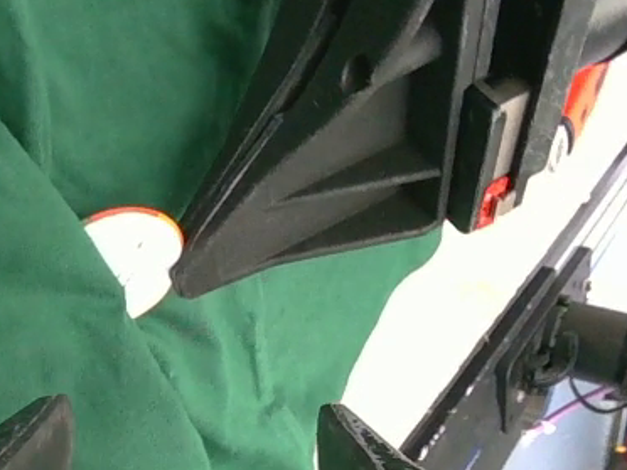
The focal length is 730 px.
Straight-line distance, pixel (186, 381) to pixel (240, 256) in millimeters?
around 59 mm
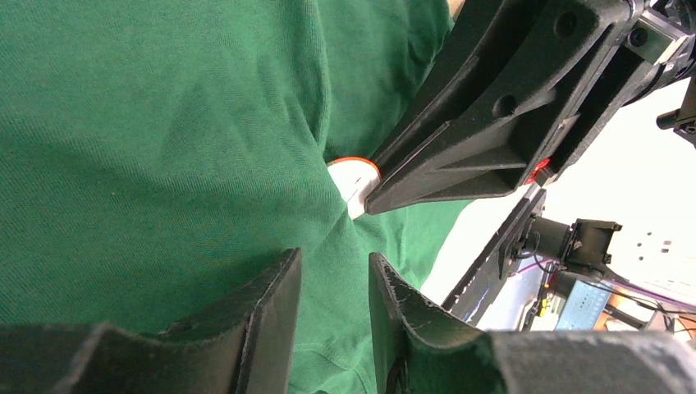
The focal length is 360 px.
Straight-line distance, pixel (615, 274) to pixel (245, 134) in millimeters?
around 534 mm
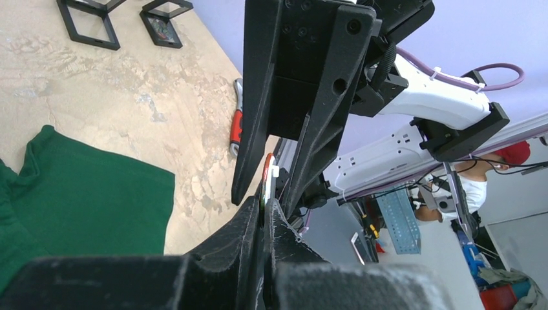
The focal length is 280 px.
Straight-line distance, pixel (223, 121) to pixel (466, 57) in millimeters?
around 597 mm
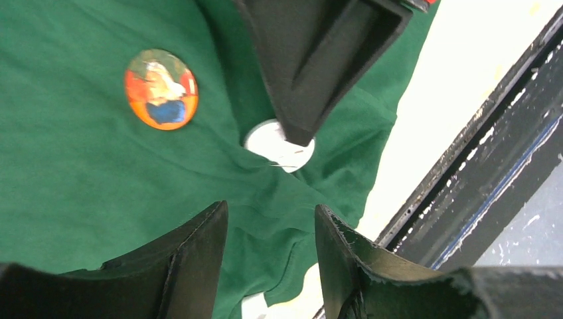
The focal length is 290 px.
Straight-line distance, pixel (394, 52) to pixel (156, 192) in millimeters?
around 191 mm
